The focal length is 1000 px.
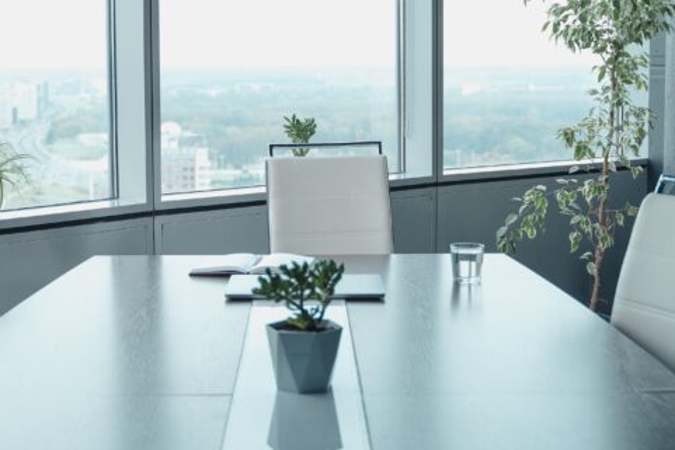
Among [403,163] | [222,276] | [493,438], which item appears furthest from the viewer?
[403,163]

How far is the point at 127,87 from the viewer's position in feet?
13.9

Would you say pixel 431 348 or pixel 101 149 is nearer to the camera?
pixel 431 348

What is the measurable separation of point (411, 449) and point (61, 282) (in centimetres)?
142

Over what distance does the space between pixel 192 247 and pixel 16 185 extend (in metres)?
0.80

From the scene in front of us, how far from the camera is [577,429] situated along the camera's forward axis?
1598mm

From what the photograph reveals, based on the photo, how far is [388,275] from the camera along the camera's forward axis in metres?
2.78

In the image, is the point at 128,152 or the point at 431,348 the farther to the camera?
the point at 128,152

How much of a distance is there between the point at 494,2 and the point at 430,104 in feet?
2.30

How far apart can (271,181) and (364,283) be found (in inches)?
37.6

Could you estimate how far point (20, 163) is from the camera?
408 cm

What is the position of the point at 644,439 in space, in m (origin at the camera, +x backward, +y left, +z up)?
(-1.56, -0.46, -0.32)

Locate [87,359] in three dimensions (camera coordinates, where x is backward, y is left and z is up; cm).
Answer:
(-196, 49, -26)

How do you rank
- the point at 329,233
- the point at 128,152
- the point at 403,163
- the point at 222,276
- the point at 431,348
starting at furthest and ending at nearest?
the point at 403,163 → the point at 128,152 → the point at 329,233 → the point at 222,276 → the point at 431,348

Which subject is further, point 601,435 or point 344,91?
point 344,91

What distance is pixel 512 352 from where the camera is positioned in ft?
6.65

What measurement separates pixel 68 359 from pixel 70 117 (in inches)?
95.1

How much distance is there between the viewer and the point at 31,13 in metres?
4.04

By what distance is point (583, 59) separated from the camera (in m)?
5.50

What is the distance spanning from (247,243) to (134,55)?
3.19ft

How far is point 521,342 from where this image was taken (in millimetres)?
2096

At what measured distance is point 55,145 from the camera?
4.16 meters

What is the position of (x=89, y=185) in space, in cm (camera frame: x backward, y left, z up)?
(-425, 107, 17)
